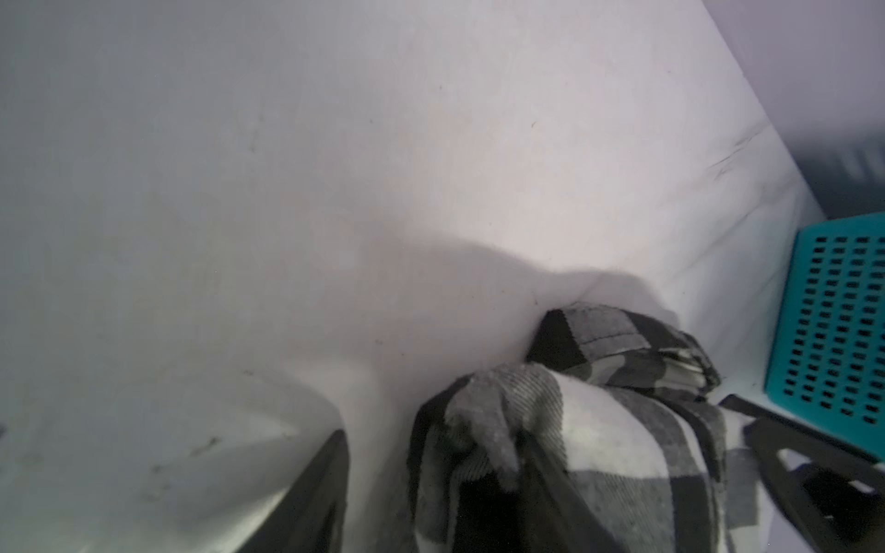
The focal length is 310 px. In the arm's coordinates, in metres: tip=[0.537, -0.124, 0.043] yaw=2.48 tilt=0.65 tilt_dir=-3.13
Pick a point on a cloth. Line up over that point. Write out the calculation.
Cloth: pixel (671, 448)
Where the gripper would land: (434, 452)
Offset right in the picture ≈ 0.069 m
Offset up in the picture ≈ -0.003 m
Picture right, in the arm's axes = (cos(yaw), sin(yaw)) = (cos(2.48), sin(2.48)) = (-0.789, 0.614)
Picture up, in the arm's axes = (-sin(yaw), cos(yaw)) = (-0.614, -0.789)
Move = offset right * picture right + offset up * picture up = 0.069 * (-0.789, 0.614) + (-0.003) * (-0.614, -0.789) = (-0.053, 0.045) m
Goal = tip + move = (0.537, -0.124) + (-0.053, 0.045) = (0.484, -0.079) m
Length of the move = sqrt((-0.053)^2 + 0.045^2) = 0.070 m
Lined up to begin with (within 0.02 m)? 0.070 >= 0.02, so no
